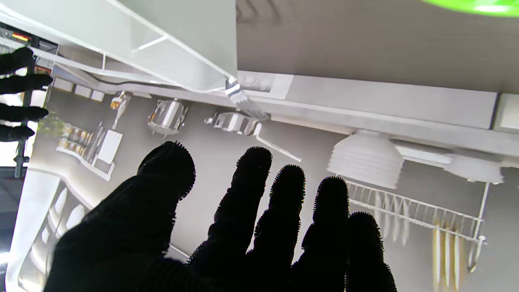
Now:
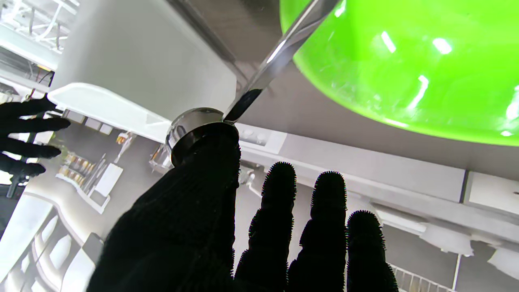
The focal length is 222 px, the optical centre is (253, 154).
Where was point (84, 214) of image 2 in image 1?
[92, 183]
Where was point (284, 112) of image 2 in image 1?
[292, 44]
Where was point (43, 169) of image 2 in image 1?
[32, 131]
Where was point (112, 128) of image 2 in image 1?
[104, 94]
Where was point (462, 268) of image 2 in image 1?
[490, 196]
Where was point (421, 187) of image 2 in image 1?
[447, 117]
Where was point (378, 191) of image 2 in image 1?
[399, 126]
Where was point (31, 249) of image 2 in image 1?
[48, 222]
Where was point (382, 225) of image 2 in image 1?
[402, 161]
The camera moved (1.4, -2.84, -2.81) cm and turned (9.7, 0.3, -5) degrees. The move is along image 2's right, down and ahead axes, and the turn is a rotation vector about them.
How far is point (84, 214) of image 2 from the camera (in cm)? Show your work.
Match in image 1: (92, 183)
Lens distortion: small
With the camera's turn undone = (92, 183) rotated by (-9.7, -0.3, 5) degrees = (81, 208)
Disparity in y = 208 - 214 = -6 px, too small to triangulate
Depth by eye ≈ 70.2 cm
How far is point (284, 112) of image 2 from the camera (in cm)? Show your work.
Match in image 1: (292, 44)
Lens distortion: small
With the camera's turn undone = (292, 44) rotated by (-9.7, -0.3, 5) degrees = (296, 91)
Disparity in y = 91 - 112 = -21 px
Pixels from centre = 91 - 154 = -63 px
Depth = (focal length × move down - pixels from centre × move ahead) / disparity = (222 × (-2.84) - (-63) × (-2.81)) / (-21) = (-630.48 - 177.03) / (-21) = -807.51 / (-21) = 38.5 cm
